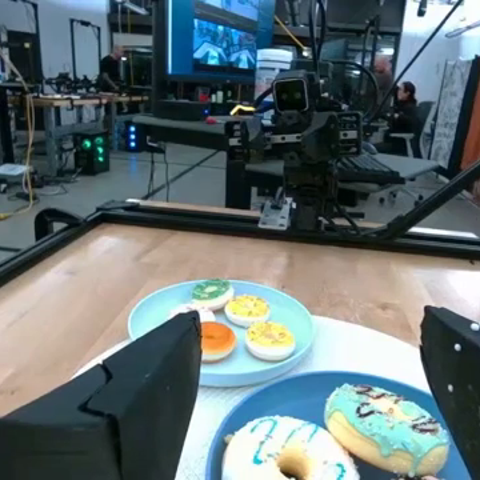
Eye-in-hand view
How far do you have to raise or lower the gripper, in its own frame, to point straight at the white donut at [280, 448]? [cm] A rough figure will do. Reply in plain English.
The up/down move of the end effector in its own frame that lines it up with the white donut at [280, 448] is 15 cm down.
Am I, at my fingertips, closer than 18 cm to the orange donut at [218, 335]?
nope
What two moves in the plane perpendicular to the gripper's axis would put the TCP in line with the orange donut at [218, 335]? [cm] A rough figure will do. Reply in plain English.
The alignment correction needed for the orange donut at [218, 335] in the end effector's frame is 6 cm left and 17 cm down.
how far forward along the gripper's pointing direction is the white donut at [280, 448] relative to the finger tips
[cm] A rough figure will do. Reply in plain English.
Depth-wise, along the approach, the white donut at [280, 448] lies in front of the fingers by 11 cm.
